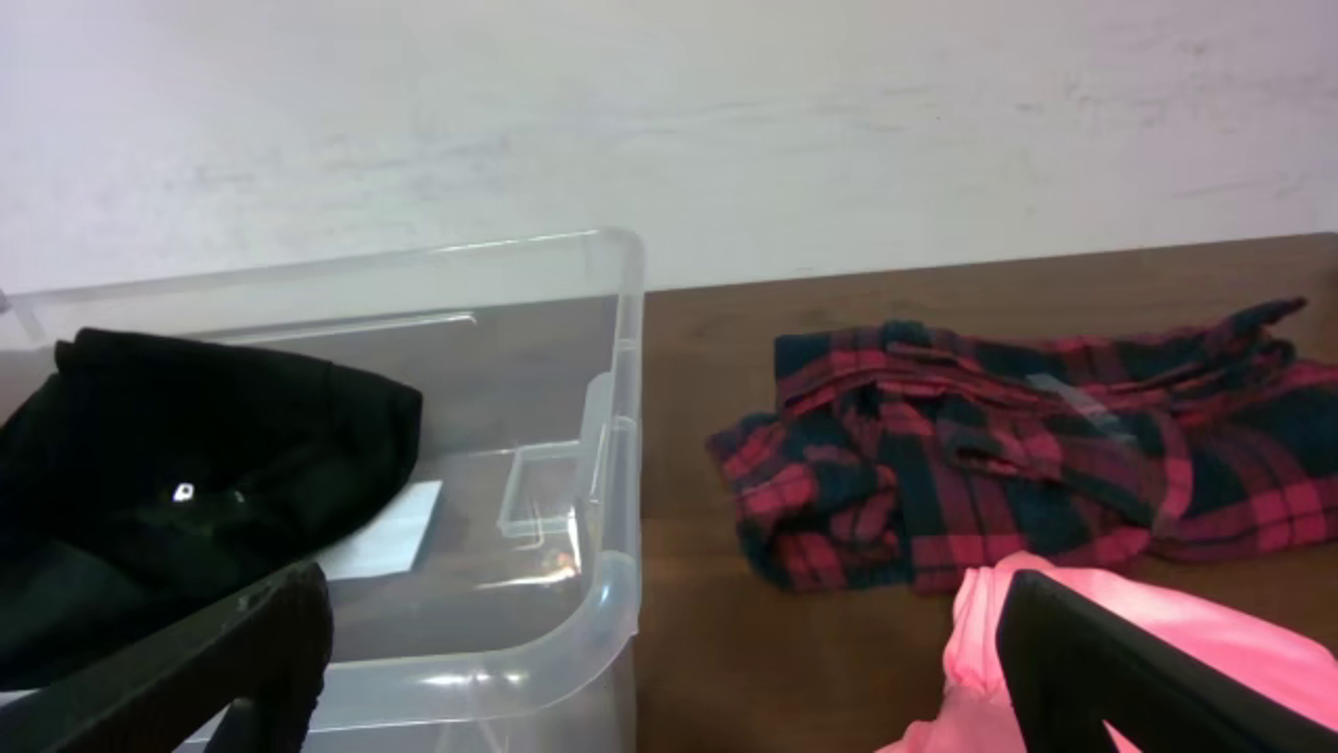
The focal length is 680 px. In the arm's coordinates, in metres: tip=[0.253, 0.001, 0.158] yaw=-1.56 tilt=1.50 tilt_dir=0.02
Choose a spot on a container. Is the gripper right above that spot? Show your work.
Container: at (607, 419)
Spot straight below the gripper: below the image
Offset right in the image ~ -0.026 m
Offset up in the image ~ 0.121 m
Image right, in the arm's axes = (cos(yaw), sin(yaw)) = (cos(-1.56), sin(-1.56)) = (0.011, -1.000)
Image up, in the arm's axes = (-sin(yaw), cos(yaw)) = (1.000, 0.011)
Move = offset right * image right + offset up * image up = -0.026 * (0.011, -1.000) + 0.121 * (1.000, 0.011) = (0.121, 0.027) m
New position = tip + move = (0.253, 0.001) + (0.121, 0.027) = (0.374, 0.028) m
Distance to move = sqrt(0.121**2 + 0.027**2) = 0.124 m
Lined up (within 0.02 m)? 0.124 >= 0.02, so no
